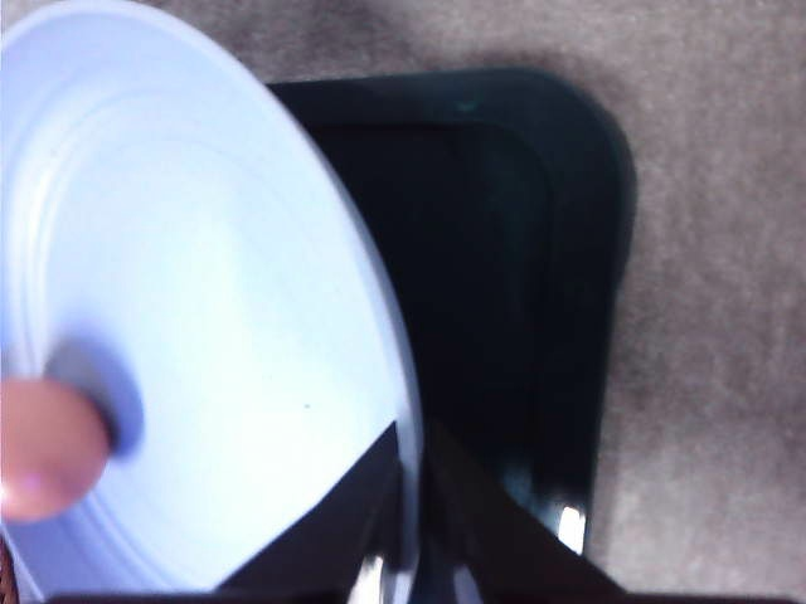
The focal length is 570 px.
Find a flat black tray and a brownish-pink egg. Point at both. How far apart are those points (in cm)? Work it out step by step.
Flat black tray: pixel (504, 252), depth ≈ 11.3 cm
Brownish-pink egg: pixel (44, 447), depth ≈ 17.8 cm
Offset in the image plane ≈ 14.4 cm
Depth offset = 17.8 − 11.3 = 6.5 cm
Straight-line distance = √(offset in the image plane² + depth offset²) = √(14.4² + 6.5²) = 15.8 cm
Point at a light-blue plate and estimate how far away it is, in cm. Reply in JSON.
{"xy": [227, 315], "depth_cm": 15.3}
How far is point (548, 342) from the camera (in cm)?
11.1
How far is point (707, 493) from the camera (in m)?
0.106
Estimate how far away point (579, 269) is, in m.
0.105
